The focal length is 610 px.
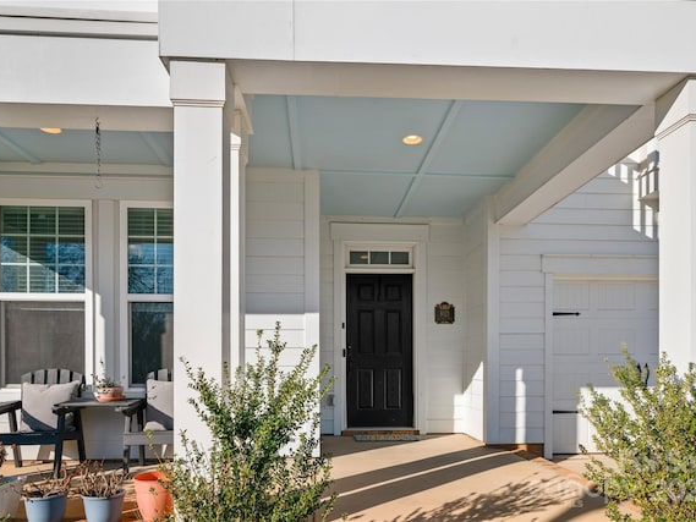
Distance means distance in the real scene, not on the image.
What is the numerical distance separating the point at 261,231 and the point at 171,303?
3.36 ft

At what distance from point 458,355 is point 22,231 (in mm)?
4721

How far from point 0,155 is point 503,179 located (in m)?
4.36

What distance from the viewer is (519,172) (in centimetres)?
532

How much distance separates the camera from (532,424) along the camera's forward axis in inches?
246

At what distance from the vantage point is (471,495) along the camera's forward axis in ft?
13.9

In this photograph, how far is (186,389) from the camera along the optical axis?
267 cm

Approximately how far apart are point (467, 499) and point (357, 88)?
279cm

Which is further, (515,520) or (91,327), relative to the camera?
(91,327)

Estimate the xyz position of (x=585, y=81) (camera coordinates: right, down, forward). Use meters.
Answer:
(1.15, -0.87, 2.96)

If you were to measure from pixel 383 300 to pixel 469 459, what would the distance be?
2341 millimetres

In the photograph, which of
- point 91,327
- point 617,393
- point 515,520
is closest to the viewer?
point 515,520

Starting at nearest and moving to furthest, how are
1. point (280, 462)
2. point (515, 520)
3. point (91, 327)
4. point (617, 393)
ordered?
point (280, 462) → point (515, 520) → point (91, 327) → point (617, 393)

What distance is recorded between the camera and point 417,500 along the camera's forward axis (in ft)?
13.3

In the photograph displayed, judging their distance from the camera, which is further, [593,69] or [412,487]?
[412,487]

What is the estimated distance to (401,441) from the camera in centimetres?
648

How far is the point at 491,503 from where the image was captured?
4.03 metres

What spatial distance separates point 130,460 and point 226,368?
10.2 ft

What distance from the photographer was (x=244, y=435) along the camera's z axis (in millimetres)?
2467

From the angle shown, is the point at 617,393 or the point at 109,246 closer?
the point at 109,246

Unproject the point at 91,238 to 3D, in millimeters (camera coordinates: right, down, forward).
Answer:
(-2271, -195, 5450)

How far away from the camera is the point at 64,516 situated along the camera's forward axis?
3701 millimetres

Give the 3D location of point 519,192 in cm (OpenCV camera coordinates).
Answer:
(150, -60, 537)
